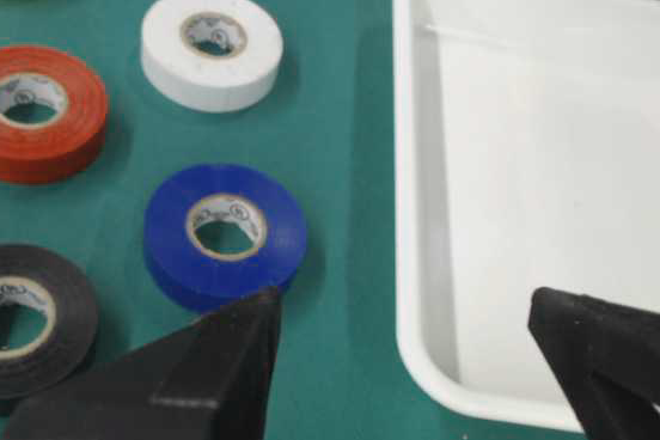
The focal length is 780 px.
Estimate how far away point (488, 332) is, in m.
0.37
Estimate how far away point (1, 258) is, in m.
0.33
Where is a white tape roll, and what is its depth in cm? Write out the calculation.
Location: (212, 46)
Opposite edges: (142, 50), (281, 50)
Size in the image = 281 - 142 = 139 px
Actual size ≈ 7.4 cm
Depth = focal length * actual size / size in the image = 780 * 7.4 / 139 = 41.5 cm
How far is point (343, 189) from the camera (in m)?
0.40
